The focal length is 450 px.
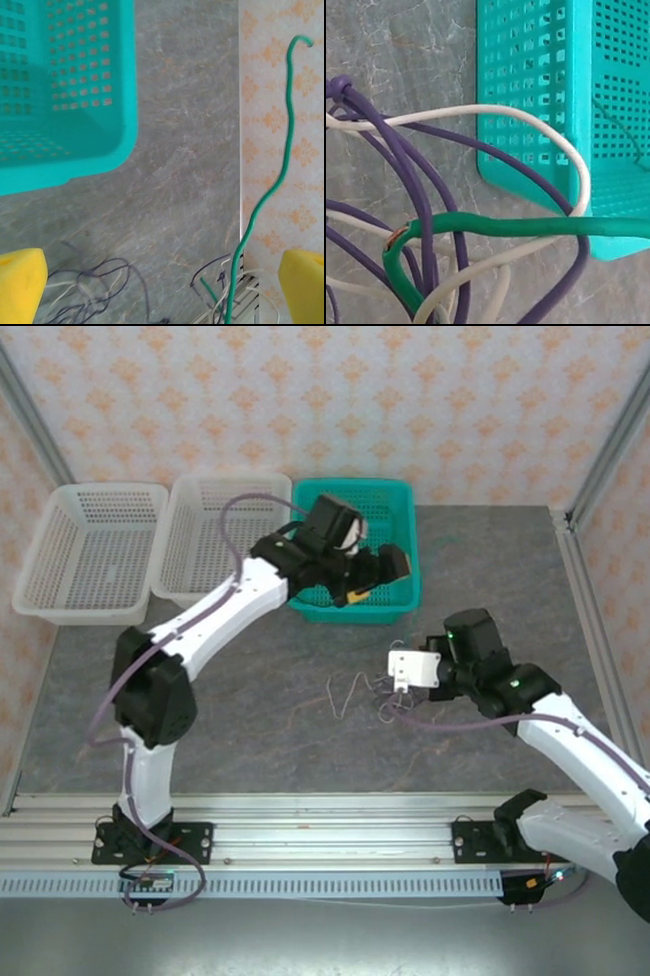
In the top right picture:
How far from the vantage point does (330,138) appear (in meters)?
0.23

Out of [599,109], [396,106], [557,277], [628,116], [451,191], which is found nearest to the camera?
[396,106]

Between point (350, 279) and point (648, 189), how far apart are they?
25.8 cm

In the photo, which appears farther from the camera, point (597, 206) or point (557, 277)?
point (557, 277)

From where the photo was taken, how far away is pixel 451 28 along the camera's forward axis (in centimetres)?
29.5

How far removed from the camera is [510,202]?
0.34 m

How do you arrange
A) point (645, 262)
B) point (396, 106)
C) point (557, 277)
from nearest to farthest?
point (396, 106) < point (557, 277) < point (645, 262)

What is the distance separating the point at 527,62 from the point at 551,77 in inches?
1.13

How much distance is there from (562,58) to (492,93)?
7.5 cm

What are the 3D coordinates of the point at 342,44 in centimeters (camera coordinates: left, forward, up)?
(7.9, 23.8, 6.4)

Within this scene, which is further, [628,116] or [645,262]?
[645,262]

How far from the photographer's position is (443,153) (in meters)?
0.29

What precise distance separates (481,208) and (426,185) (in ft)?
0.18

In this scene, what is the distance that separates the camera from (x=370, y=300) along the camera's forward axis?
25.4cm

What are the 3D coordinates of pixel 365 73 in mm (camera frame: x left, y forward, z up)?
(69, 249, 50)

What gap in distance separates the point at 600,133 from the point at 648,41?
5.14 inches

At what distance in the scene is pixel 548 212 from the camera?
14.84 inches

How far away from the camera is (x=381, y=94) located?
0.844 feet

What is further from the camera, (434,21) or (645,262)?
(645,262)

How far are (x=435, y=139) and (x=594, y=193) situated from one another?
12.8 centimetres

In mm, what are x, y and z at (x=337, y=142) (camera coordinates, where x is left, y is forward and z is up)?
(82, 237, 10)

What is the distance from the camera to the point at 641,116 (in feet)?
1.58

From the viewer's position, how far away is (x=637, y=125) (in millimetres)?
477
